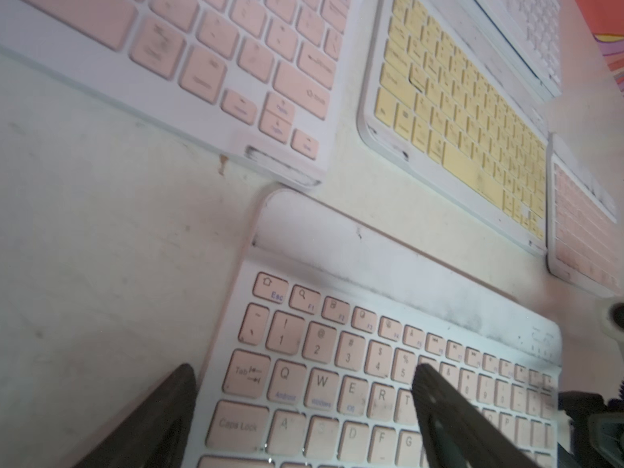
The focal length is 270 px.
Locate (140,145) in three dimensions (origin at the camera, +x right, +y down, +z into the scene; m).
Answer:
(-0.061, -0.029, 0.092)

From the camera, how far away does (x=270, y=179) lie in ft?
0.389

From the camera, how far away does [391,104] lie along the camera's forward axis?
162mm

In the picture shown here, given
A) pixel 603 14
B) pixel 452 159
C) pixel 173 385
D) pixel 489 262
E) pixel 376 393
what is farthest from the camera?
pixel 603 14

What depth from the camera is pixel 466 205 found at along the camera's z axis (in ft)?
0.654

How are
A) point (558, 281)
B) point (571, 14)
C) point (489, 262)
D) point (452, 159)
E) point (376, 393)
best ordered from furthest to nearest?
point (571, 14), point (558, 281), point (489, 262), point (452, 159), point (376, 393)

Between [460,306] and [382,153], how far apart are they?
0.100m

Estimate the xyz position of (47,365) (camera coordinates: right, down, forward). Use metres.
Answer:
(-0.077, 0.036, 0.076)

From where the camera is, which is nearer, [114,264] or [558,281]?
[114,264]

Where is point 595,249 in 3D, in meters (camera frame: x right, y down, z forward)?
(0.362, 0.019, 0.357)

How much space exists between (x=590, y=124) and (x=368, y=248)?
0.492 meters

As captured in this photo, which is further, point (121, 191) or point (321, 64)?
point (321, 64)

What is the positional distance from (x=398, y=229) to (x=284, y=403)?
0.106 m

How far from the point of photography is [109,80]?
86 mm

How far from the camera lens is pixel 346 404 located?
0.125 meters

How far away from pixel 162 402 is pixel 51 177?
0.234ft

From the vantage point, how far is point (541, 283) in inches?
10.57

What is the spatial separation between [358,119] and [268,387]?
13.3cm

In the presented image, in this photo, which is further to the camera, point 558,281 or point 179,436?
point 558,281

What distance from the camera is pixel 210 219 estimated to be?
103 mm

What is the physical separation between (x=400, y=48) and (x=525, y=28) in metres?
0.198

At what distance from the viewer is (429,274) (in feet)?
0.526

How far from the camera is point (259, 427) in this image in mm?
106
